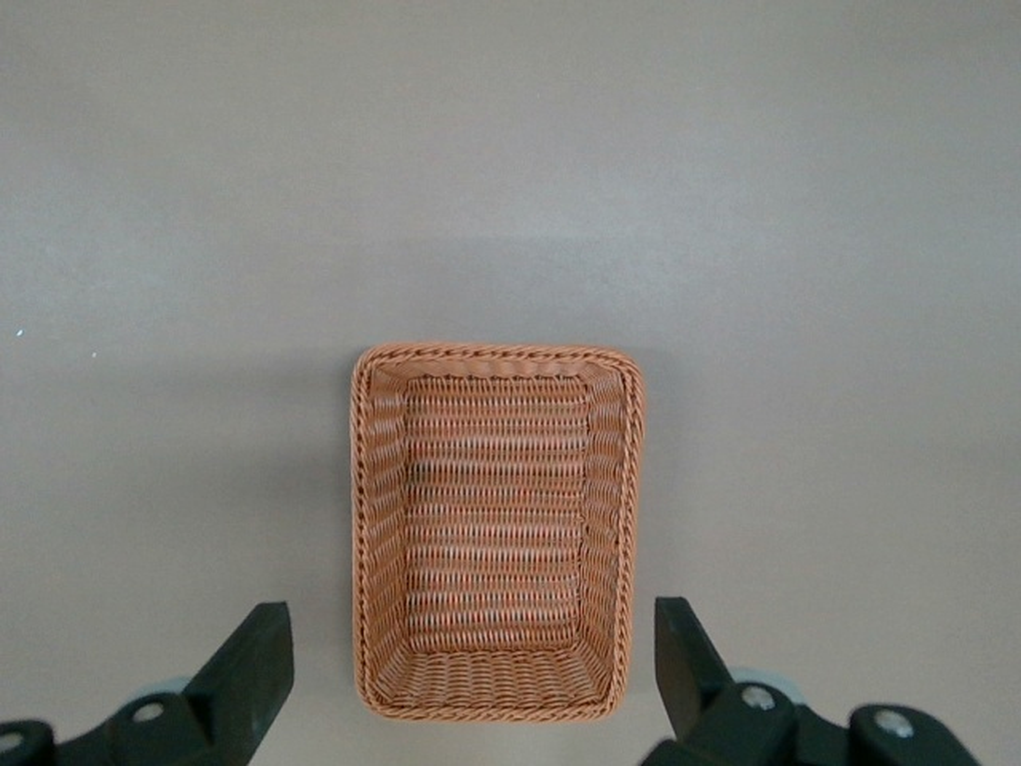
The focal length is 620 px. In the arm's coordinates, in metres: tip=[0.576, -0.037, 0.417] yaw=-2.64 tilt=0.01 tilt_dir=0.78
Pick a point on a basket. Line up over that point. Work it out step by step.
Basket: at (498, 535)
Spot straight below the gripper: (503, 397)
Offset right in the picture: about -0.006 m
Offset up in the picture: about -0.131 m
Picture right, in the arm's axes = (cos(yaw), sin(yaw)) = (cos(-2.64), sin(-2.64)) = (-0.877, -0.481)
Picture up, in the arm's axes = (-sin(yaw), cos(yaw)) = (0.481, -0.877)
Move = offset right * picture right + offset up * picture up = -0.006 * (-0.877, -0.481) + (-0.131) * (0.481, -0.877) = (-0.058, 0.118) m
Goal = tip + move = (0.576, -0.037) + (-0.058, 0.118) = (0.518, 0.081) m
Distance to move = sqrt((-0.058)^2 + 0.118^2) = 0.131 m
Lined up before moving (within 0.02 m)? 0.131 >= 0.02, so no
